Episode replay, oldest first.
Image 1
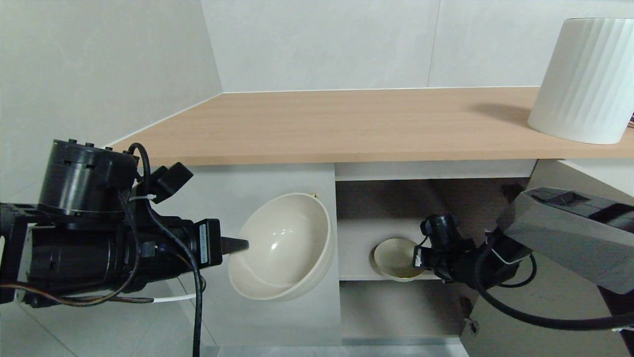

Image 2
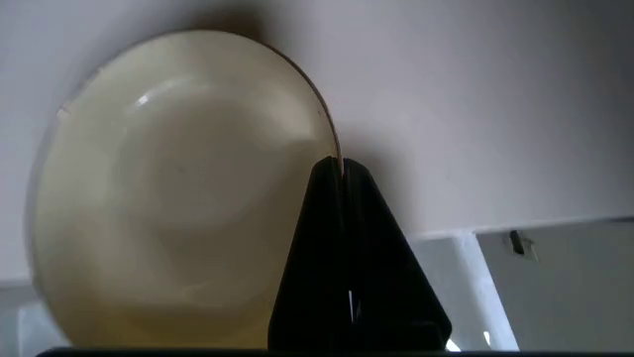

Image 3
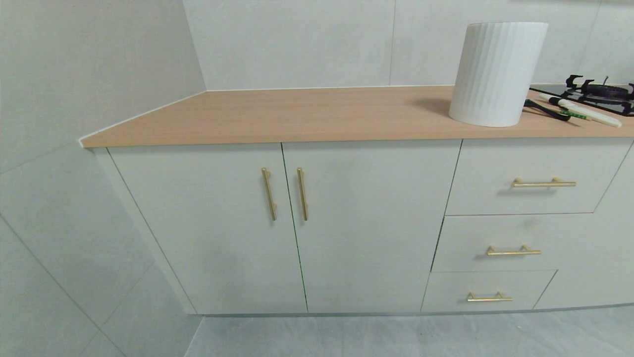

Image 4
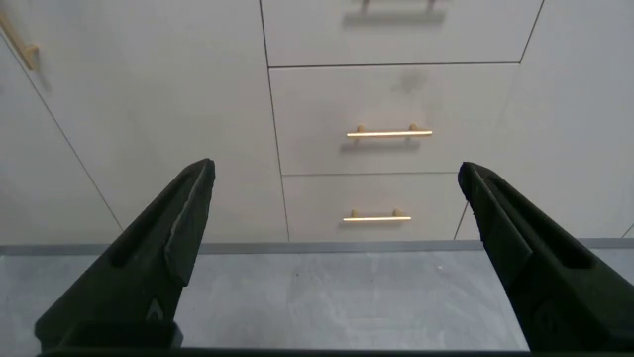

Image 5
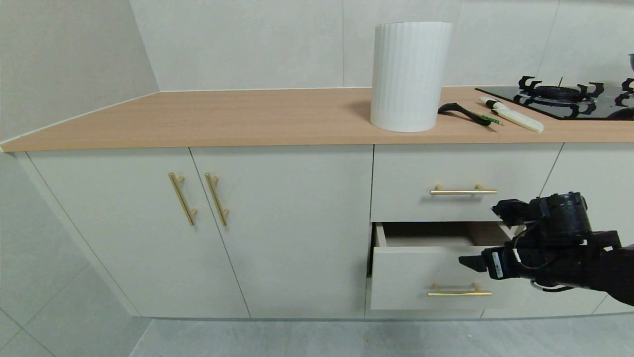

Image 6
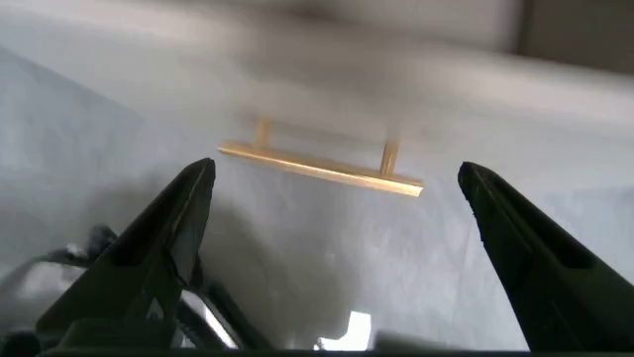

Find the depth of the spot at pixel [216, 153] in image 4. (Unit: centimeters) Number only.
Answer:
64.0
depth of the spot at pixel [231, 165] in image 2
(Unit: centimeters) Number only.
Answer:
16.8
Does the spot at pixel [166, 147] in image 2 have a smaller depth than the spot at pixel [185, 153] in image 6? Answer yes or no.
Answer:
yes
